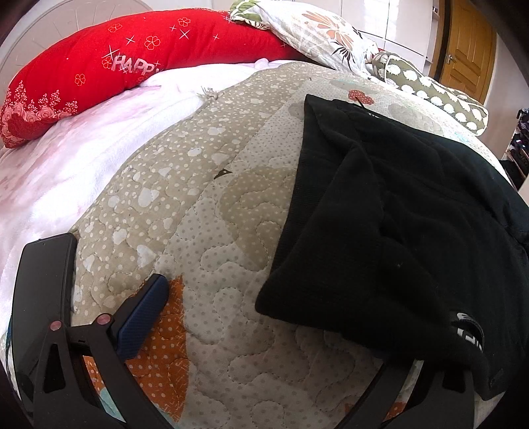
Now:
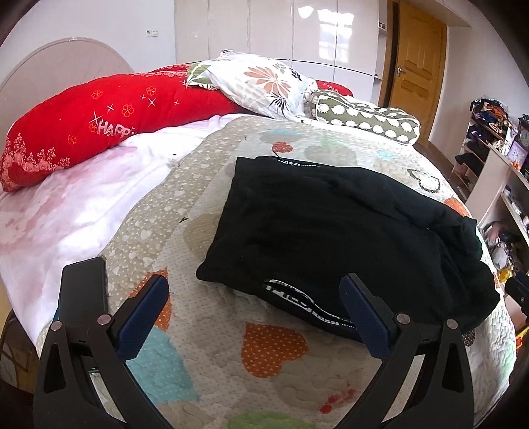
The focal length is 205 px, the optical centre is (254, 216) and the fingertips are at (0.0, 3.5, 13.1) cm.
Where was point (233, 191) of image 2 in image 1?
[312, 137]
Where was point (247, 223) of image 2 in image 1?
[362, 190]
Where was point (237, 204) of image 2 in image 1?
[325, 156]
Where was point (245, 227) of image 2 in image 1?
[364, 198]
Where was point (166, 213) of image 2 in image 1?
[190, 161]
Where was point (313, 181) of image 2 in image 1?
[423, 145]
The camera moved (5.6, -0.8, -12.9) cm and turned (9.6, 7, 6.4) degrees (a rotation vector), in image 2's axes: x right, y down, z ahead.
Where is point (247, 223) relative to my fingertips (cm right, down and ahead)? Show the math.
In image 1: (362, 190)
Lens distortion: large, but it mostly cancels out here
Corrected for the turn = (362, 190) rotated by (-9.6, -7, -6.4) degrees = (329, 215)
Parallax in x = 329 − 247 = 82 px
Pixels from centre = 329 − 254 = 75 px
Depth = (focal length × move right − pixels from centre × move ahead) / parallax = (205 × 5.6 − 75 × (-12.9)) / 82 = (1148 − (-967.5)) / 82 = 2115.5 / 82 = 25.8 cm
Right of the camera = (x − centre x) × depth / focal length = (247 − 254) × 25.8 / 205 = -0.9 cm
Down from the camera = (y − centre y) × depth / focal length = (223 − 216) × 25.8 / 205 = 0.9 cm
From the fingertips = (right, down, depth) − fingertips = (-0.9, 0.9, 25.8) − (0.0, 3.5, 13.1) = (-0.9, -2.6, 12.7) cm
Would closing now pinch that exact spot? no
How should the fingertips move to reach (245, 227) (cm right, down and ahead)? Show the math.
In image 1: (364, 198)
Lens distortion: large, but it mostly cancels out here
Corrected for the turn = (364, 198) rotated by (-9.6, -7, -6.4) degrees = (333, 222)
Parallax in x = 333 − 245 = 88 px
Pixels from centre = 333 − 254 = 79 px
Depth = (focal length × move right − pixels from centre × move ahead) / parallax = (205 × 5.6 − 79 × (-12.9)) / 88 = (1148 − (-1019.1)) / 88 = 2167.1 / 88 = 24.6 cm
Right of the camera = (x − centre x) × depth / focal length = (245 − 254) × 24.6 / 205 = -1.1 cm
Down from the camera = (y − centre y) × depth / focal length = (227 − 216) × 24.6 / 205 = 1.3 cm
From the fingertips = (right, down, depth) − fingertips = (-1.1, 1.3, 24.6) − (0.0, 3.5, 13.1) = (-1.1, -2.2, 11.5) cm
Would closing now pinch that exact spot? no
